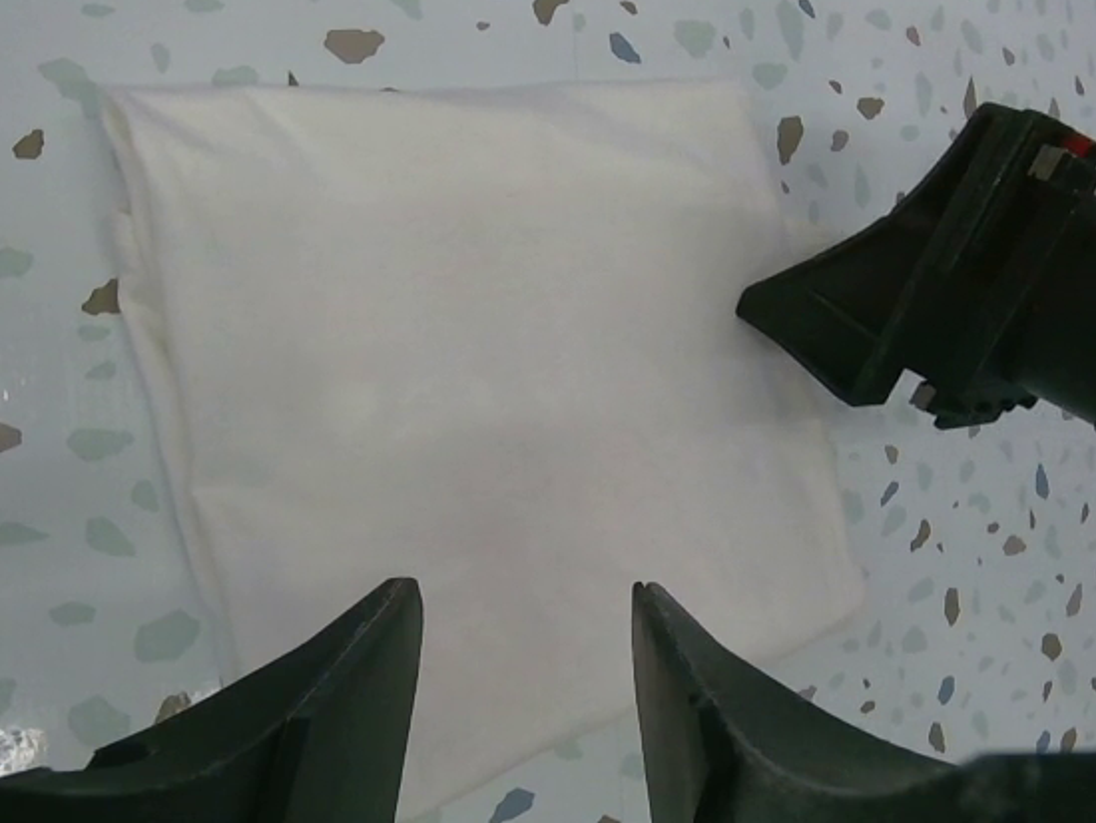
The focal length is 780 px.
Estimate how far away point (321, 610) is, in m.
0.27
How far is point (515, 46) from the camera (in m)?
0.29
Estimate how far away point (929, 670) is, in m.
0.41
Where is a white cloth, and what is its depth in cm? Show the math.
Position in the image: (441, 341)
Edges: (421, 94), (550, 743)
Size in the image = √((550 - 421)² + (743 - 94)²) = 662 px
Real size ≈ 24.9 cm
Distance = focal length × real size / size in the image = 780 × 24.9 / 662 = 29.3 cm
